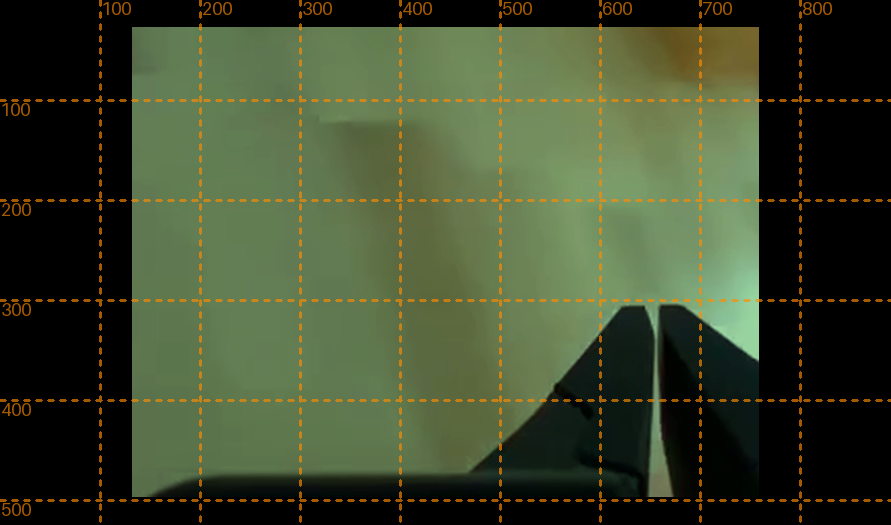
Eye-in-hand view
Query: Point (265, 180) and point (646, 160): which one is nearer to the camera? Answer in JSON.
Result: {"result": "point (265, 180)"}
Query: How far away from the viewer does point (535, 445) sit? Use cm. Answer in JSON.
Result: {"result_cm": 6.3}
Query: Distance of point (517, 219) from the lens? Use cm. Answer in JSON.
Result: {"result_cm": 24.6}
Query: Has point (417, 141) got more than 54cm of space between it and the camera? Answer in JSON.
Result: {"result": false}
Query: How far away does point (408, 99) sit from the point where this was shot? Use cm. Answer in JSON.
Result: {"result_cm": 24.0}
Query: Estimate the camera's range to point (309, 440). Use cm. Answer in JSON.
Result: {"result_cm": 19.2}
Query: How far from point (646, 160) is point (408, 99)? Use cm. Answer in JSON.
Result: {"result_cm": 11.5}
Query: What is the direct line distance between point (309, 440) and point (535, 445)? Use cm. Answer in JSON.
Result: {"result_cm": 13.9}
